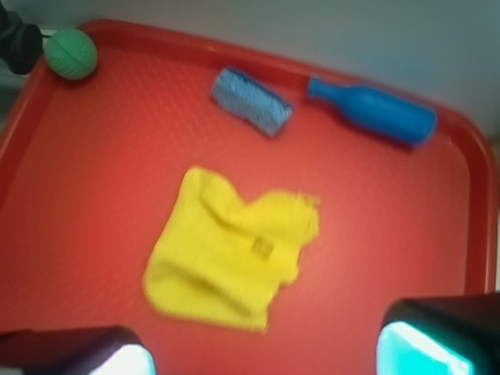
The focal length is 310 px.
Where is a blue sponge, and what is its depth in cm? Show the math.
Pixel: (252, 100)
Endpoints: (215, 79), (284, 124)
Size in the image = sqrt((284 - 215)**2 + (124 - 79)**2) = 82 px
True size ~ 7.0 cm
Depth = focal length * true size / size in the image = 310 * 7.0 / 82 = 26.5 cm
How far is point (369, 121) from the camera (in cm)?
26.4
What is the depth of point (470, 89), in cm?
26.9
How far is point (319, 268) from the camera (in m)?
0.245
